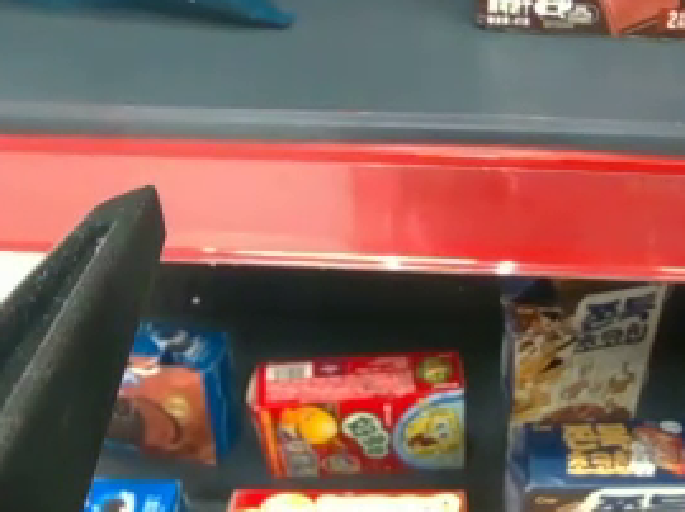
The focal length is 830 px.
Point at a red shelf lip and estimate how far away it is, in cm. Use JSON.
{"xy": [308, 206], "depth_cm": 28.0}
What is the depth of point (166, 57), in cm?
30.7
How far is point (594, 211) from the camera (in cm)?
27.4
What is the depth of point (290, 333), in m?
0.69
